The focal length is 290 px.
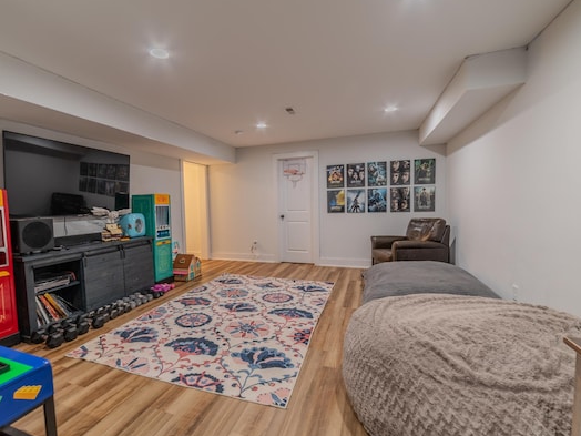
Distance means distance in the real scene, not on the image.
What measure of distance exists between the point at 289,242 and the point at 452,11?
4.37m

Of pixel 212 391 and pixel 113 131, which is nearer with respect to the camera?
pixel 212 391

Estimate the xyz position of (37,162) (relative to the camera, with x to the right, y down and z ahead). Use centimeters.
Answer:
(-256, -56, 268)

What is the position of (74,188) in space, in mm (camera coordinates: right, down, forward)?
(-2476, -341, 3083)

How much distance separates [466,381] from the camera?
4.07 ft

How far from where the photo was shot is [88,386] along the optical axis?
5.76ft

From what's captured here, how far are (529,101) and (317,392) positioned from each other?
8.81 ft

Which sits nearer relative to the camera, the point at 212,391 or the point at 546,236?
the point at 212,391

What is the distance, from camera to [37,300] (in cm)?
246

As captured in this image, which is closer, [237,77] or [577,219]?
[577,219]

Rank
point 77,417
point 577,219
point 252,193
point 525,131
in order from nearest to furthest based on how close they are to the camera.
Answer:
point 77,417
point 577,219
point 525,131
point 252,193

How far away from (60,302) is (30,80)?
2063 millimetres

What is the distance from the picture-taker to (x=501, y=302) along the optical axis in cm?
200

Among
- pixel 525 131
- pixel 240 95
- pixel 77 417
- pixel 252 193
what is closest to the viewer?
pixel 77 417

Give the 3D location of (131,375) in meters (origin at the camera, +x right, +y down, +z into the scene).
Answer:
(-1.12, 1.10, 1.89)

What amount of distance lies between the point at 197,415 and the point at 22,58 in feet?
9.43

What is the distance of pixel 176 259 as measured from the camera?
447 centimetres

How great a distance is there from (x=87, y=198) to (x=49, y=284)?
1.11 metres

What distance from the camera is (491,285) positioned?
321 cm

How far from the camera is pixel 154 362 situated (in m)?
2.06

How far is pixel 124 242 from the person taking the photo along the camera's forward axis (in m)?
3.37

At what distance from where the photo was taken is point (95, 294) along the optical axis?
2.95 m

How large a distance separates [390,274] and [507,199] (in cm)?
125
